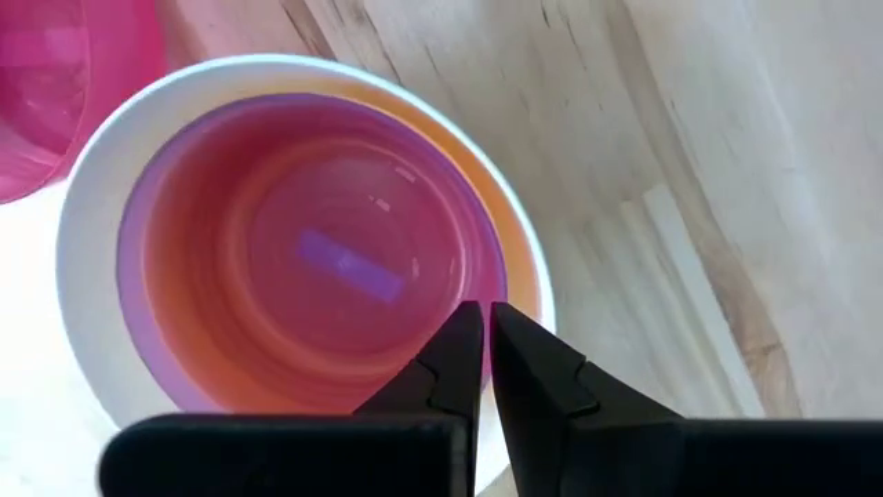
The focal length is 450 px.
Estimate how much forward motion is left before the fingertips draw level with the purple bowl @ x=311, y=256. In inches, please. 3 inches
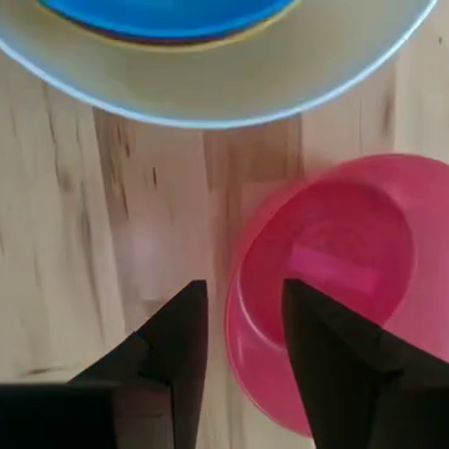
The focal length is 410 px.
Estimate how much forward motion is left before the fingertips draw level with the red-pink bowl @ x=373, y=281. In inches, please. 3 inches
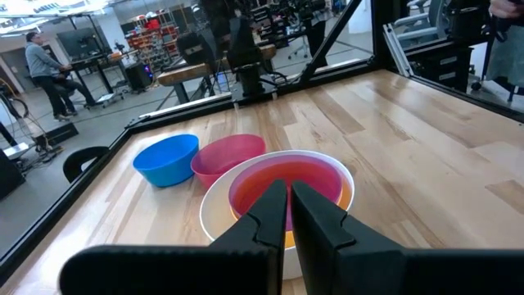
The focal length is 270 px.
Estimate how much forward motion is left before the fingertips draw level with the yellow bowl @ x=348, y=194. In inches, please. 5 inches
